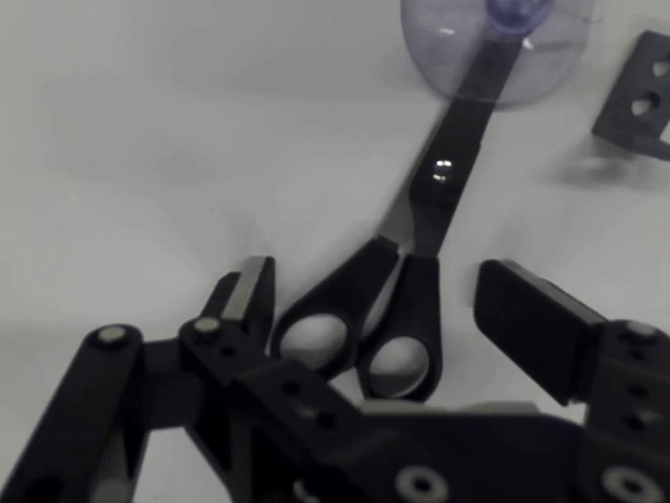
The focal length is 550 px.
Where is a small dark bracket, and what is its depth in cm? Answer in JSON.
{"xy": [662, 66], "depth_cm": 13.7}
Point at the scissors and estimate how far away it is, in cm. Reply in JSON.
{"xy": [420, 214], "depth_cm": 14.8}
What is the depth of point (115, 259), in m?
0.158
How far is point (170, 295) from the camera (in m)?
0.161
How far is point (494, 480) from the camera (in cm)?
7.7
